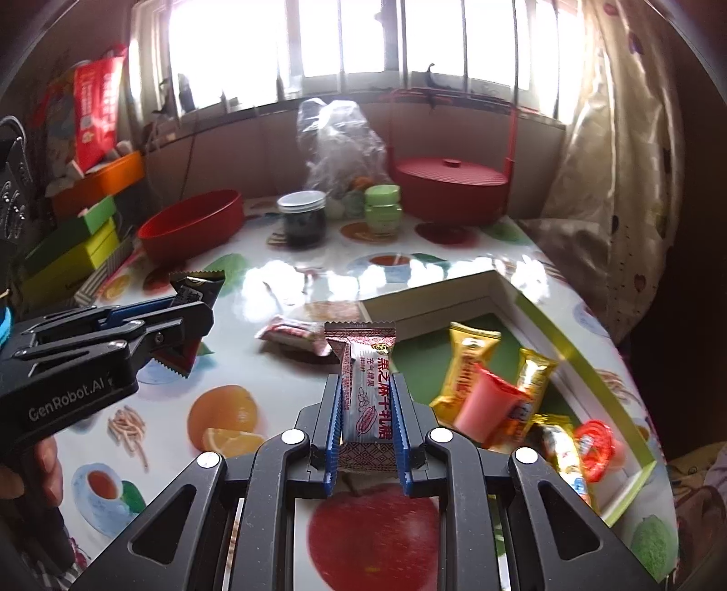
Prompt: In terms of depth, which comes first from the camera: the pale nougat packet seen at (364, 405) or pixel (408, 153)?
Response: the pale nougat packet seen at (364, 405)

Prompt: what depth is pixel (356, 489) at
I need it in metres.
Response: 0.150 metres

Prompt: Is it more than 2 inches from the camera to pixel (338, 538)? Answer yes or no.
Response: yes

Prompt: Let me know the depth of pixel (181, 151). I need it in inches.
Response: 19.7 inches

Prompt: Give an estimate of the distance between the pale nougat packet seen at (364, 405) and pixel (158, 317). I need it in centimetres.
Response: 10.3 centimetres

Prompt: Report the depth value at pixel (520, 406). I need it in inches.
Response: 6.2 inches

